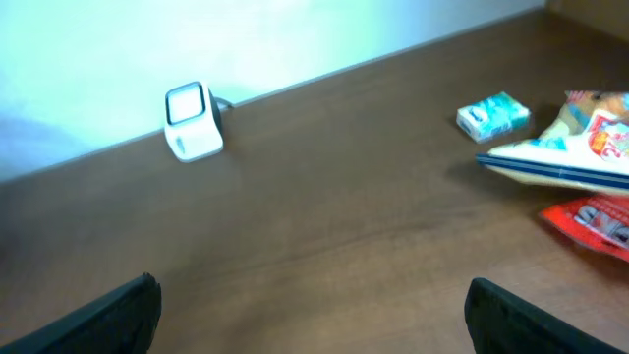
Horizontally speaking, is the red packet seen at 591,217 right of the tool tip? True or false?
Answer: True.
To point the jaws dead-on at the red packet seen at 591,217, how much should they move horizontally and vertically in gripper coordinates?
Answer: Go 27.2 centimetres right and 9.5 centimetres down.
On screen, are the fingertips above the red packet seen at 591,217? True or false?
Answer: False.
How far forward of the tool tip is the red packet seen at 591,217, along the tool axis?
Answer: Around 19.5 centimetres forward.
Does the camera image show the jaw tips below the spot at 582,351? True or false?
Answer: False.
